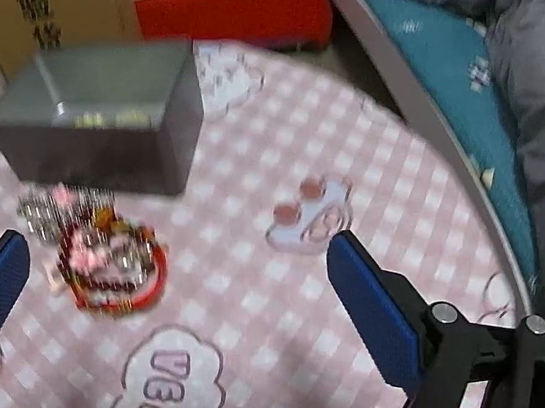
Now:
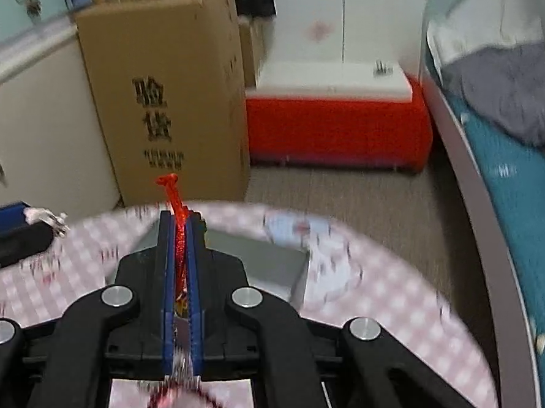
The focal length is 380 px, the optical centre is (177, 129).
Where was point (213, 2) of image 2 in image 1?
out of view
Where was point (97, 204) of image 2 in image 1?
hidden
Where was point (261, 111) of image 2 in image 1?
[151, 9]
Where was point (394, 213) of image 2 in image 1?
hidden
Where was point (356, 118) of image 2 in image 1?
[249, 2]
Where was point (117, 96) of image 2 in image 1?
[3, 18]
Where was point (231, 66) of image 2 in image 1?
out of view
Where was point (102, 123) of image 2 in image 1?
out of view
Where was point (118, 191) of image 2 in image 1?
hidden
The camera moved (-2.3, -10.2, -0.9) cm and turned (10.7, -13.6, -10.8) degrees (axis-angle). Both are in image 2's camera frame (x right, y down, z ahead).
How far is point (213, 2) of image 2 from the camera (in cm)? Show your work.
Same point in image 1: out of view, so can't triangulate
Estimated depth ≈ 103.6 cm
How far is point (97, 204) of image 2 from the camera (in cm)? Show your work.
Same point in image 1: hidden, so can't triangulate
Estimated depth ≈ 136.1 cm
